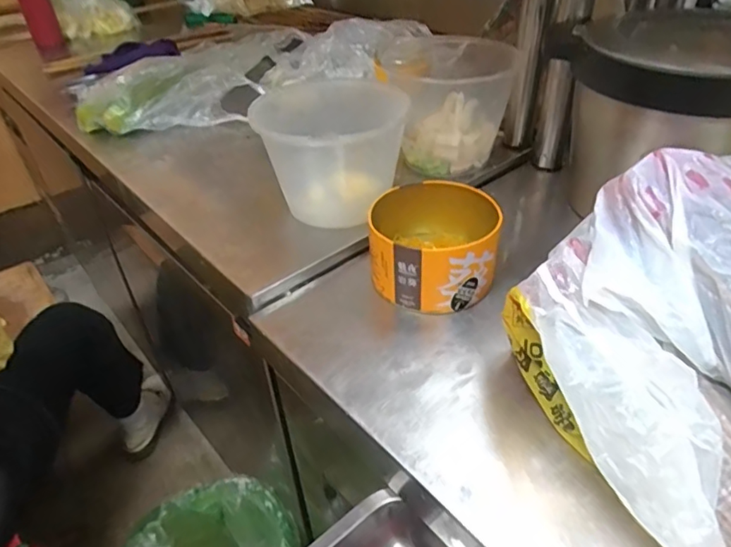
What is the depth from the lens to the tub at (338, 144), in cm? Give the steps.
Edge pixels: (247, 118), (406, 118)
Actual size parallel to the image plane ≈ 16.7 cm
Size in pixels = 406 - 247 = 159 px
Focal length ≈ 520 px
Depth = focal length * actual size / size in pixels = 520 * 16.7 / 159 = 54.6 cm
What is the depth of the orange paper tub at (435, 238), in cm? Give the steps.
Edge pixels: (367, 224), (502, 224)
Actual size parallel to the image plane ≈ 12.7 cm
Size in pixels = 502 - 367 = 135 px
Depth = focal length * actual size / size in pixels = 520 * 12.7 / 135 = 48.9 cm
